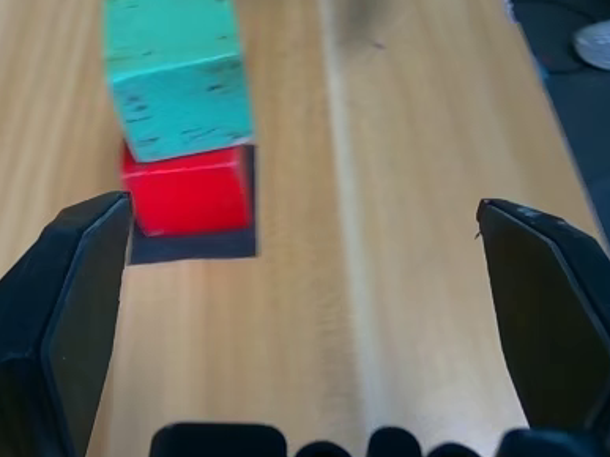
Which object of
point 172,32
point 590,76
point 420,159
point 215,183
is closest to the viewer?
point 172,32

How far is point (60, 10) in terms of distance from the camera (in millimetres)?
307

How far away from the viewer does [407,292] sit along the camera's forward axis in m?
0.211

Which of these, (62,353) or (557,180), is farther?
(557,180)

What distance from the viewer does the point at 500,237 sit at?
11.5 centimetres

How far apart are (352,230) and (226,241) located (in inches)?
1.80

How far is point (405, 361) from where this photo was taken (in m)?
0.199

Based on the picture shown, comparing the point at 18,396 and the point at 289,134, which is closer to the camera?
the point at 18,396

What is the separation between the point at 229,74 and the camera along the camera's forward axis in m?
0.172

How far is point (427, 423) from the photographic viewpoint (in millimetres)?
188

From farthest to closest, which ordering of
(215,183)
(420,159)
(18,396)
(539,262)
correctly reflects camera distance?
1. (420,159)
2. (215,183)
3. (539,262)
4. (18,396)

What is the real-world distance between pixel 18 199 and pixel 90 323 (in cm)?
17.0

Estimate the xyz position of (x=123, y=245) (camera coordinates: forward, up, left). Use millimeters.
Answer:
(115, -3, 34)

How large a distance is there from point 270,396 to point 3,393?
0.127 m

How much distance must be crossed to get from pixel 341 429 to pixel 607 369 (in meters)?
0.117

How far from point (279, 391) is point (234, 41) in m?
0.106

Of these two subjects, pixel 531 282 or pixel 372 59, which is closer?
pixel 531 282

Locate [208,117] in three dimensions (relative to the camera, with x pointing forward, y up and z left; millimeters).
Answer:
(185, 34, 29)

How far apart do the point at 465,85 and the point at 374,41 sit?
47 millimetres

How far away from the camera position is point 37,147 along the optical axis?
257 millimetres

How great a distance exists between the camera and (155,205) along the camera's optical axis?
0.693 feet

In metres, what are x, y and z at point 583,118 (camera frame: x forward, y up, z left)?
(1.215, 0.212, -0.534)

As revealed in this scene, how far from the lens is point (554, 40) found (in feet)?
4.291
